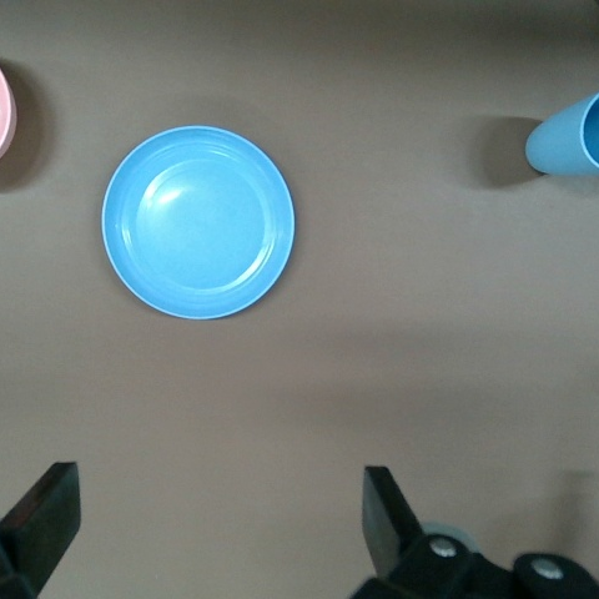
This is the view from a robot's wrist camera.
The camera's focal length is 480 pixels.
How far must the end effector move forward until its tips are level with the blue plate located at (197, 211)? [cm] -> about 36.8 cm
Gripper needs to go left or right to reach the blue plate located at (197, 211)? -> left
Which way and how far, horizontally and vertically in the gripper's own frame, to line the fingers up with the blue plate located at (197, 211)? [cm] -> 5.0 cm left / 11.4 cm up
